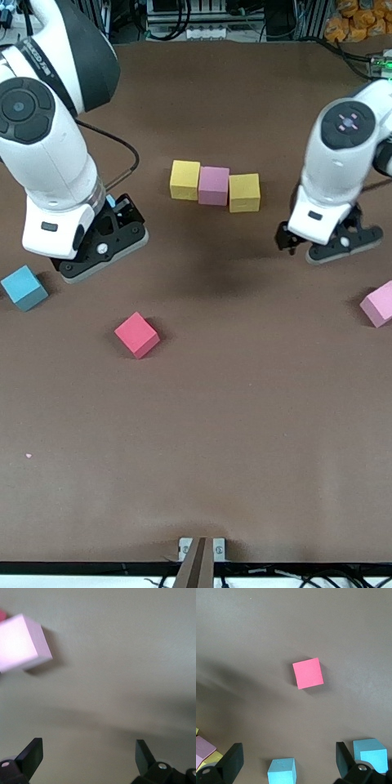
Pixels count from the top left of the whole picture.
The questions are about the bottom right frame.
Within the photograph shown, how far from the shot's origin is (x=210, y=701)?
17.53 inches

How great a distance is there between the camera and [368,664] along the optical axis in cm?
39.6

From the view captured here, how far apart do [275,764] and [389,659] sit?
0.402 metres

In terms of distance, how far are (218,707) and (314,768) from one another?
0.316 m

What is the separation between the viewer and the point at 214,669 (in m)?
0.436

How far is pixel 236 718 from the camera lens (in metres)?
0.443

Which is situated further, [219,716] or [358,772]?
[219,716]

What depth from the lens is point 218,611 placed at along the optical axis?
1.377 ft

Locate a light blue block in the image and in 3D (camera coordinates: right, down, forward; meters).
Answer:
(282,771), at (-0.029, 0.208, 0.381)

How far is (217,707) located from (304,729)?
247mm

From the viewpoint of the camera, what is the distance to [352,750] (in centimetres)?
42.0

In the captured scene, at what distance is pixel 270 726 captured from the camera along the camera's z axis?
1.429ft

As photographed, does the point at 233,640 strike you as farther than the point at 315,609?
Yes

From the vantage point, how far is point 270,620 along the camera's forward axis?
0.409 metres

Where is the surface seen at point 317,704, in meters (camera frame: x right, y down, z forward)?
(0.063, 0.049, 0.418)

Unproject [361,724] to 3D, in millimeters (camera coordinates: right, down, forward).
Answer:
(180, 102, 412)

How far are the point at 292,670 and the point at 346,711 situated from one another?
0.179 m
